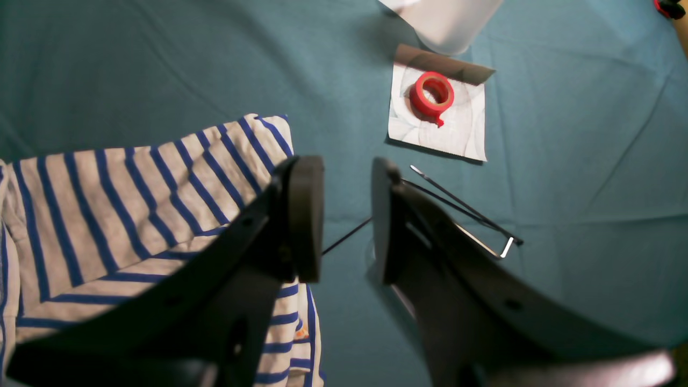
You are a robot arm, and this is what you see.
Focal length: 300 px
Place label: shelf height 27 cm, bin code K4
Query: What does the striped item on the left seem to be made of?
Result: Soft fabric
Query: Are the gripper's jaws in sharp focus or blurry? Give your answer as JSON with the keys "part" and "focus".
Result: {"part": "gripper jaws", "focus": "blurry"}
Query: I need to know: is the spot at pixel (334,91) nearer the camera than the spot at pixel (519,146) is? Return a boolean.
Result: True
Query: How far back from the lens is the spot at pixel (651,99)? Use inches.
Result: 17.8
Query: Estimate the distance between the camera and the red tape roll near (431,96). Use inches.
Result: 13.2
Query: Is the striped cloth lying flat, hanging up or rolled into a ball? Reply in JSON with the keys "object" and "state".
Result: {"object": "striped cloth", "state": "lying flat"}
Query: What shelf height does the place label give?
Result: 27 cm
